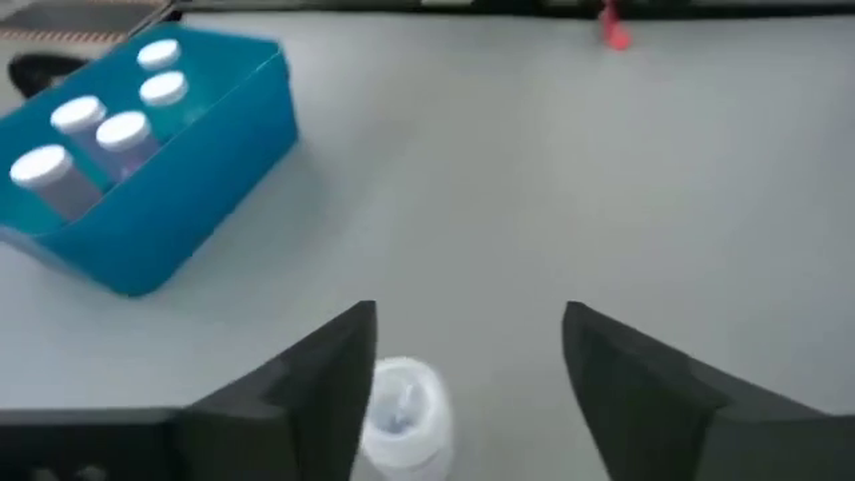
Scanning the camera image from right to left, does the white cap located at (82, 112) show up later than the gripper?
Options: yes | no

yes

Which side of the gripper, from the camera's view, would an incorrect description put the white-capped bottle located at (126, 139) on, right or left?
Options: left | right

right

